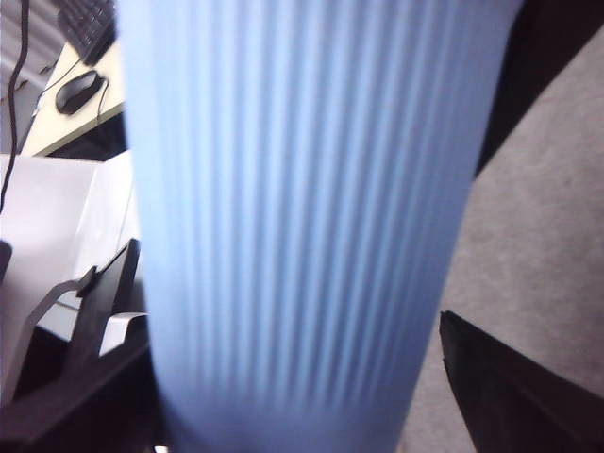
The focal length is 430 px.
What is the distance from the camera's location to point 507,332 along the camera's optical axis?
257 mm

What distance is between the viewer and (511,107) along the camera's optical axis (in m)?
0.073

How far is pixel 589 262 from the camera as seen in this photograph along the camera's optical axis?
9.79 inches

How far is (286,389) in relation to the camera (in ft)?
0.250

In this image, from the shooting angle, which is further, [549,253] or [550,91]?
[550,91]

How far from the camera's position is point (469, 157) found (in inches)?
2.67

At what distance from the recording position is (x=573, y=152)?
0.280m

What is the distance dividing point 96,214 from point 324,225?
2.022 feet

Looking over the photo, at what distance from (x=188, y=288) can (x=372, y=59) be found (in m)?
0.046

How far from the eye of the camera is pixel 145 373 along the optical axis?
9.9cm

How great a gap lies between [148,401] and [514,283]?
0.232 meters

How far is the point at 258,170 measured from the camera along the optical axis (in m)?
0.061

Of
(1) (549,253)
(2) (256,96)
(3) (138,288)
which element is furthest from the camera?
(3) (138,288)

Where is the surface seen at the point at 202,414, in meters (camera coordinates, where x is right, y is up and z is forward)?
(-0.021, -0.036, 0.082)

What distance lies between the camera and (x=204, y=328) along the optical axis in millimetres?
74

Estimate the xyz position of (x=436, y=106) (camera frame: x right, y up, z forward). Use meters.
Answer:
(0.018, 0.017, 0.060)

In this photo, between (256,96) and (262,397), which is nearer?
(256,96)

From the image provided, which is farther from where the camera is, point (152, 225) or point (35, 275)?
point (35, 275)

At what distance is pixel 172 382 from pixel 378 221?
2.08 inches

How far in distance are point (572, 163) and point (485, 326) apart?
119 mm

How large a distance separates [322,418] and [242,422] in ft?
0.049

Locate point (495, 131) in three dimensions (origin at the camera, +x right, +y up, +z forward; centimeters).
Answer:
(3.2, 1.6, 7.5)

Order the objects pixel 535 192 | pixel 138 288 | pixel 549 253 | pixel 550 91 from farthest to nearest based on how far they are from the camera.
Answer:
pixel 138 288 → pixel 550 91 → pixel 535 192 → pixel 549 253
